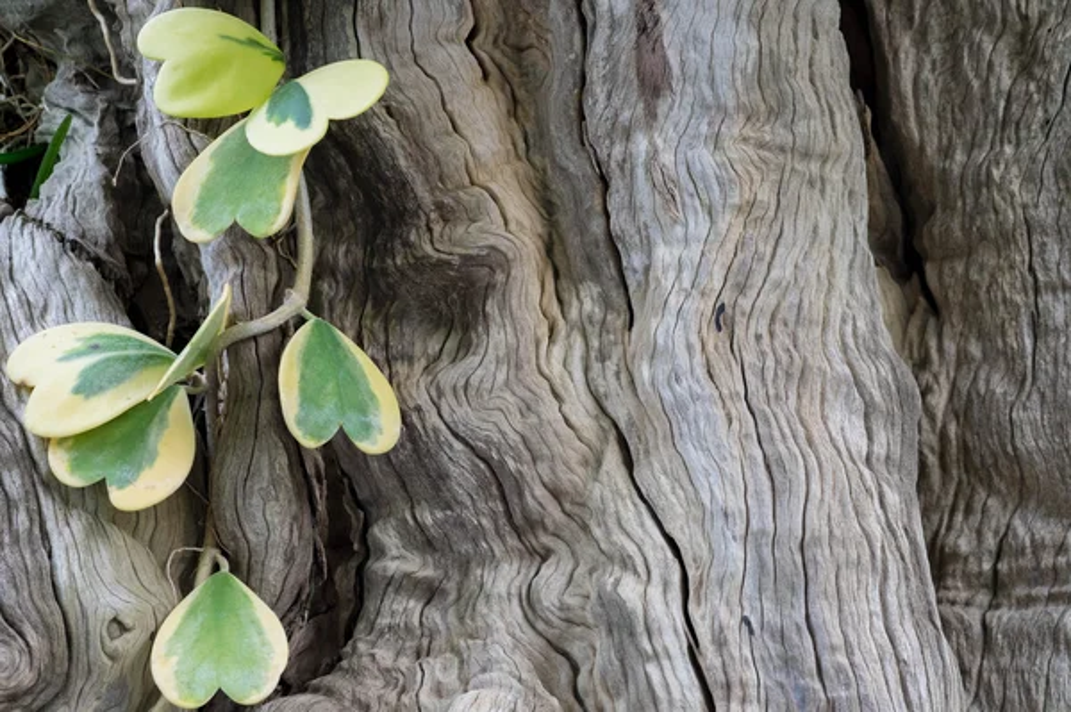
Depth reading at the small dark green leaf near [50, 157]?
Answer:
71.5 cm.
For this image, determine the depth of the variegated leaf near [209, 63].
Answer:
58.8 cm.
Depth estimate for the vine stem near [249, 332], please.
Answer:
61.2 cm.
Camera-to-heart-shaped leaf near [132, 452] range?
Answer:
58.8 cm.
